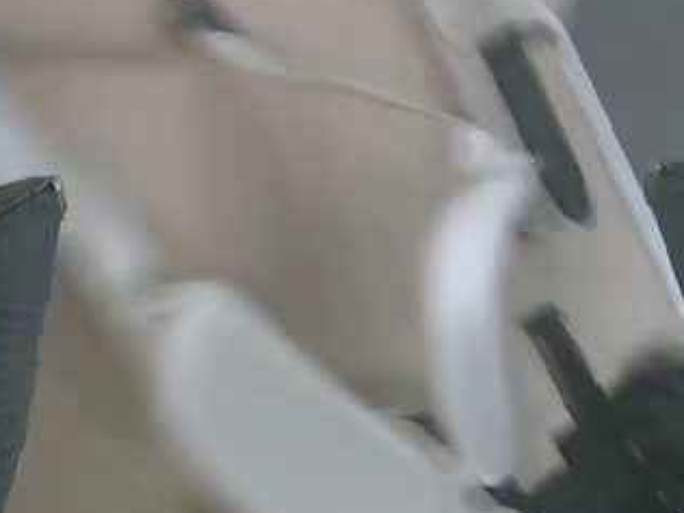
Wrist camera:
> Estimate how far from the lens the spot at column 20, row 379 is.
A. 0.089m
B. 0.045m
A
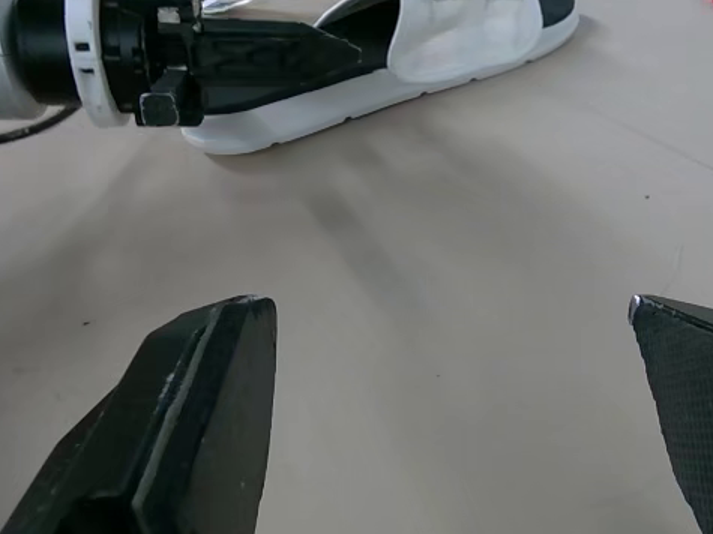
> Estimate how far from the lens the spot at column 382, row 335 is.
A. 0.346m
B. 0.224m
B
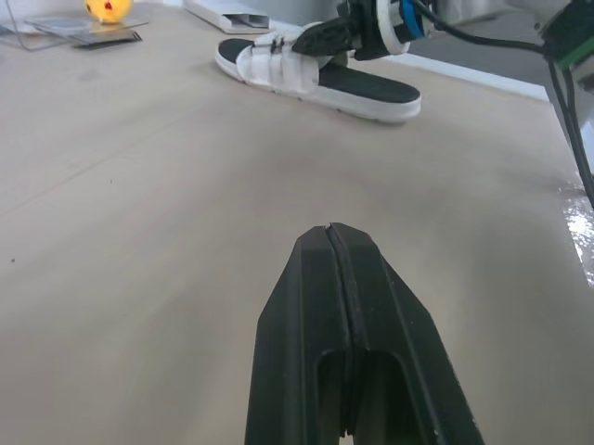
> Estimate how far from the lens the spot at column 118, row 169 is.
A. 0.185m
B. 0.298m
B
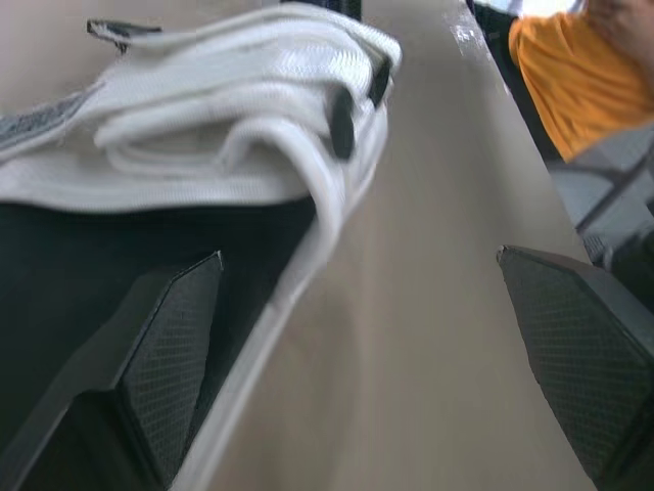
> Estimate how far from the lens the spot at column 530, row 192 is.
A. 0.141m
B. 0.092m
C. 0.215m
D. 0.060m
C
